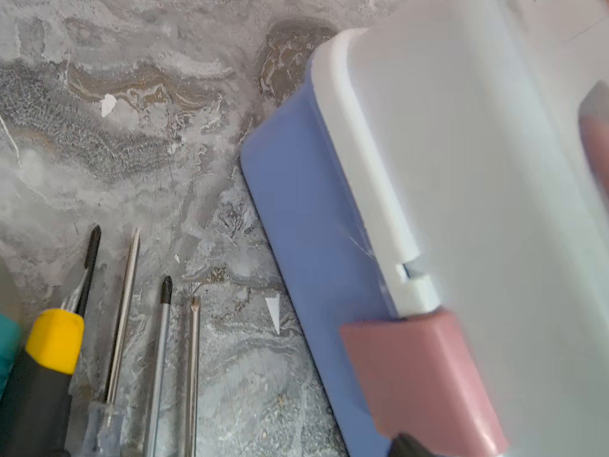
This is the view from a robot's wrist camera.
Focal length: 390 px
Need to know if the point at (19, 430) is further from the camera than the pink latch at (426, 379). no
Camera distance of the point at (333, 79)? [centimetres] It's 16.5 centimetres away.
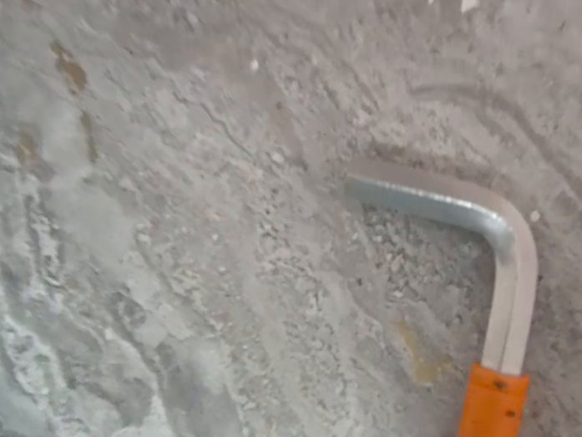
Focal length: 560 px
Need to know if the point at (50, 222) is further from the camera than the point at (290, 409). yes
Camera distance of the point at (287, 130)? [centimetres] It's 12.5 centimetres away.
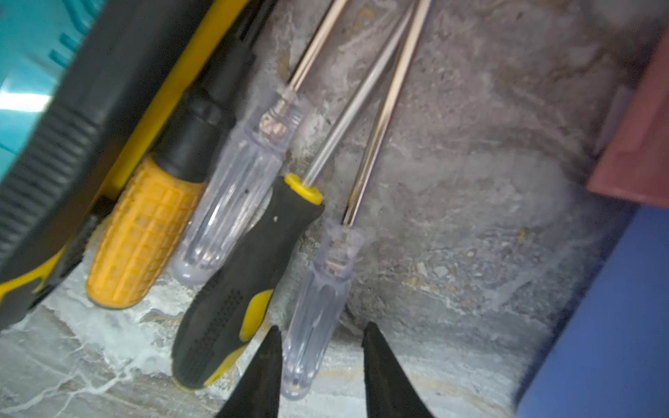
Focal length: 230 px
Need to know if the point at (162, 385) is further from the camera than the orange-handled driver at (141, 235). yes
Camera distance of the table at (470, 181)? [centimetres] It's 8.0 centimetres away.
